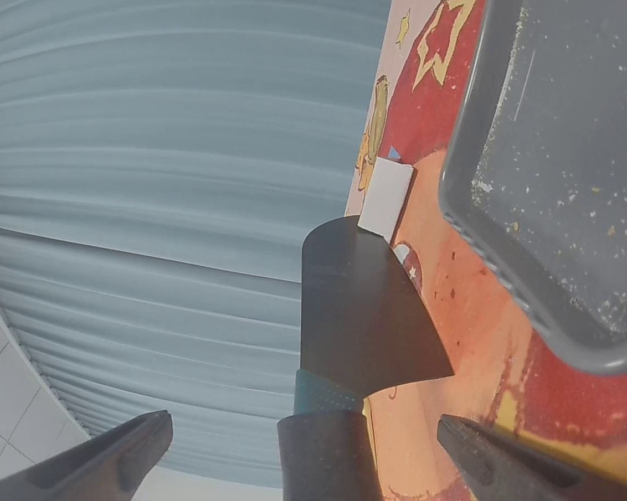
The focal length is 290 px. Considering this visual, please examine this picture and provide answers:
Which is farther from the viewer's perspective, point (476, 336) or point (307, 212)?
point (307, 212)

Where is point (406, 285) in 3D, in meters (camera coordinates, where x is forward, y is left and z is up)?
(0.168, -0.056, -0.021)

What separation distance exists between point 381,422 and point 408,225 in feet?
0.44

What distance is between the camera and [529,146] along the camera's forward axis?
0.08m

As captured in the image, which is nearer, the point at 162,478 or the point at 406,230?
the point at 406,230

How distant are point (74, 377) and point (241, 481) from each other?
2.09m

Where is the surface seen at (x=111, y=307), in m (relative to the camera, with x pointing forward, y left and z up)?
(1.255, 1.029, -0.274)

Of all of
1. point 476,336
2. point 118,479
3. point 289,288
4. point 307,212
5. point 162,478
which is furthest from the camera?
point 162,478

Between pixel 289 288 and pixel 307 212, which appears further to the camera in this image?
pixel 289 288

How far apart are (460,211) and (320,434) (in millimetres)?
95

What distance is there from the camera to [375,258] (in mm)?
190

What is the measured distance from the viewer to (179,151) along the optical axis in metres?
0.90

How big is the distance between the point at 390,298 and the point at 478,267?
5.9cm

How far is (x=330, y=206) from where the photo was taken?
1.00 meters

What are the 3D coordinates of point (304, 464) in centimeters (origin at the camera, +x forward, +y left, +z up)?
(6.8, 0.2, -6.0)

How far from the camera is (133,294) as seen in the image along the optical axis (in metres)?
1.20

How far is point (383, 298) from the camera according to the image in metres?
0.16

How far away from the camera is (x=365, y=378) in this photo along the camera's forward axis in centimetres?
11.0

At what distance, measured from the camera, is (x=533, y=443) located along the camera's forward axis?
0.06 metres

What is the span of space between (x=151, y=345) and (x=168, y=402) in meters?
0.63

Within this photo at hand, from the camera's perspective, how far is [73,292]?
121.9 centimetres

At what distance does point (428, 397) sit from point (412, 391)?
1.8 cm

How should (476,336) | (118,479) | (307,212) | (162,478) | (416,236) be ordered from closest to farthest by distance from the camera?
(118,479)
(476,336)
(416,236)
(307,212)
(162,478)
